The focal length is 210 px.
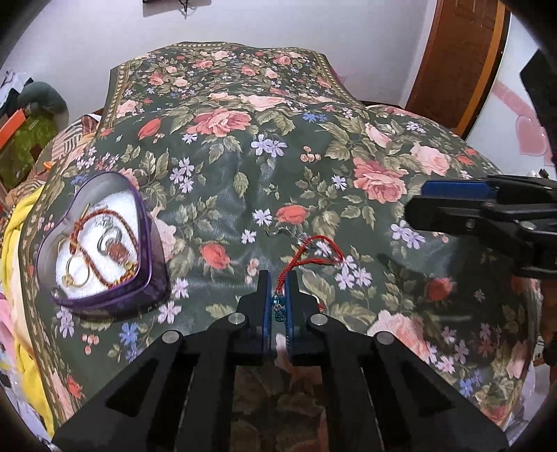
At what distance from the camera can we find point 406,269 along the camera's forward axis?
132 millimetres

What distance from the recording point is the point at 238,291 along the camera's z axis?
0.380 ft

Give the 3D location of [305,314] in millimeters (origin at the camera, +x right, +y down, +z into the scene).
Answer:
(10, 36, 81)

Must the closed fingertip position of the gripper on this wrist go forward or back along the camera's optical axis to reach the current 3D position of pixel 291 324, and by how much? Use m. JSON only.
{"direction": "back", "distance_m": 0.055}

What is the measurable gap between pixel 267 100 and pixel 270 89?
0.491ft

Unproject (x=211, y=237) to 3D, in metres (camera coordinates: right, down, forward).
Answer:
(-0.044, 0.009, 0.136)

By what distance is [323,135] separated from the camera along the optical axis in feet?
0.611

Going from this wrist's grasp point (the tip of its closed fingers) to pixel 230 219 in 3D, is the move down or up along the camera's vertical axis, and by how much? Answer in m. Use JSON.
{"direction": "up", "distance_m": 0.038}

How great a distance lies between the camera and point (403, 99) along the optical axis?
5.543 ft

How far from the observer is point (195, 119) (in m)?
0.178

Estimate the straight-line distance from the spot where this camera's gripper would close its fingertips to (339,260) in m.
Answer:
0.041

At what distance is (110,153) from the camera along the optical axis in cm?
16.7

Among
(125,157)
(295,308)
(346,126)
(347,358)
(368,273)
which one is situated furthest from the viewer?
(346,126)

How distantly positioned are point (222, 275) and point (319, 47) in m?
1.685

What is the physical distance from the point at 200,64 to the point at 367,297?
2.312 ft

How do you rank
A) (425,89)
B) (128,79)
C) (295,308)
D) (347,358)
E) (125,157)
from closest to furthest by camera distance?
1. (347,358)
2. (295,308)
3. (125,157)
4. (128,79)
5. (425,89)

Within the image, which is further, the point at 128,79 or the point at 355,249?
the point at 128,79

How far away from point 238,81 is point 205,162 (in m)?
0.388

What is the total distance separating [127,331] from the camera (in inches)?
3.52

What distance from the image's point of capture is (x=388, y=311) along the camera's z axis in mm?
114

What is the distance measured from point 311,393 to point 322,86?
725 mm

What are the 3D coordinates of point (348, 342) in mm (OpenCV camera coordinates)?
(24, 41, 63)

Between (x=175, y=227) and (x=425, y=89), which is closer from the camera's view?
(x=175, y=227)

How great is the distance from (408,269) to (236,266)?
0.391 feet

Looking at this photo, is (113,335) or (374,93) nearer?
(113,335)

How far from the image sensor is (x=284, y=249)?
0.446 feet

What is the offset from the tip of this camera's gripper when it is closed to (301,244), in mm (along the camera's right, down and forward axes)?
(15, -21, 9)
